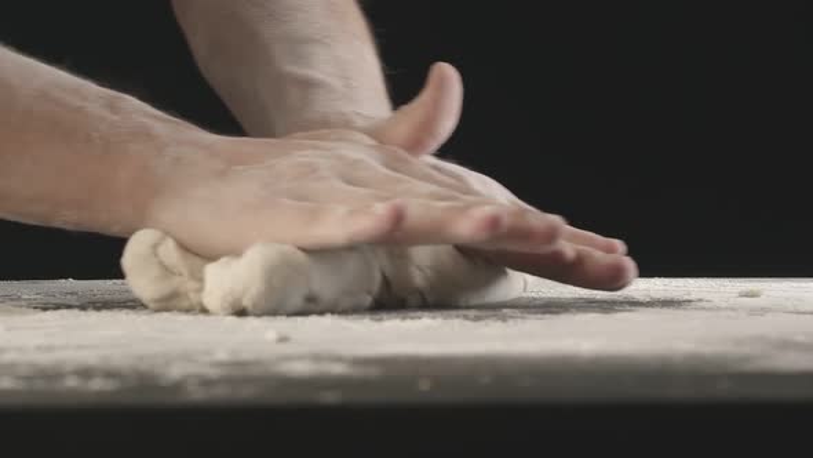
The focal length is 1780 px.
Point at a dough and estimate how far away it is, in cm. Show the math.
Position in the image: (309, 279)
Edge pixels: (124, 273), (524, 282)
Apparent span = √((524 - 124)² + (282 - 273)²) = 400 px
Real span ≈ 17.5 cm
Depth = focal length · real span / apparent span = 1780 · 17.5 / 400 = 77.9 cm
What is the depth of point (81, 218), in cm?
80.5
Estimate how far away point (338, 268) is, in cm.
76.2
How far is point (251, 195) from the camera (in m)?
0.756
